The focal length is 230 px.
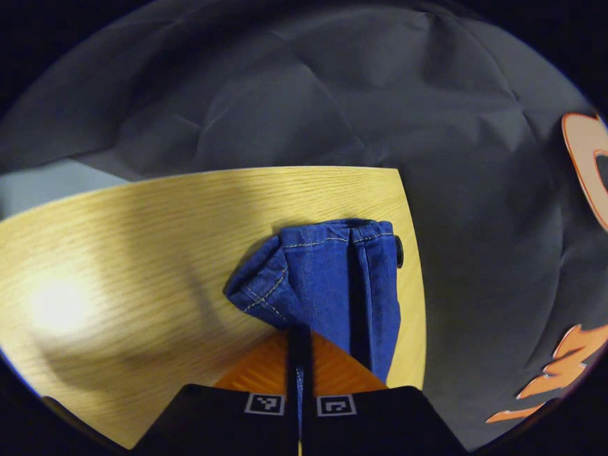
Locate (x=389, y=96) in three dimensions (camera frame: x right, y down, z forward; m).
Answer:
(0.166, -0.298, 0.346)

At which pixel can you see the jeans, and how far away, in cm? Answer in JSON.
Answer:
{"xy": [329, 285], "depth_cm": 15.8}

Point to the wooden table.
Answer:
[134,265]

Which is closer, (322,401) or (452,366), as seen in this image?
(322,401)

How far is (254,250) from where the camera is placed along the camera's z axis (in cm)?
13.1

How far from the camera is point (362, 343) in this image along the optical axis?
0.169 metres

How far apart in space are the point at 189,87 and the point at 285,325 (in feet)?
1.706

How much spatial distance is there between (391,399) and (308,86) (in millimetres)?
508

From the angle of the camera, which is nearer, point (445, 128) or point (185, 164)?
point (445, 128)

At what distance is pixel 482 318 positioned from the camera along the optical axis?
35.1 cm

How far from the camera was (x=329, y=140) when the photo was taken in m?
0.459

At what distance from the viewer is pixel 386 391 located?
0.060 m

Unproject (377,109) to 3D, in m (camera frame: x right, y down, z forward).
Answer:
(0.148, -0.273, 0.376)

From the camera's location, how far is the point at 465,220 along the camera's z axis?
361mm

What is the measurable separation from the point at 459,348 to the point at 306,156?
69.2 centimetres

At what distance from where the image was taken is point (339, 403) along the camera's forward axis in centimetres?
5.6

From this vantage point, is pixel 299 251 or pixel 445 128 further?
pixel 445 128

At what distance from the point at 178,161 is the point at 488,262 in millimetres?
860

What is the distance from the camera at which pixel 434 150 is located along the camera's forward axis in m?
0.361
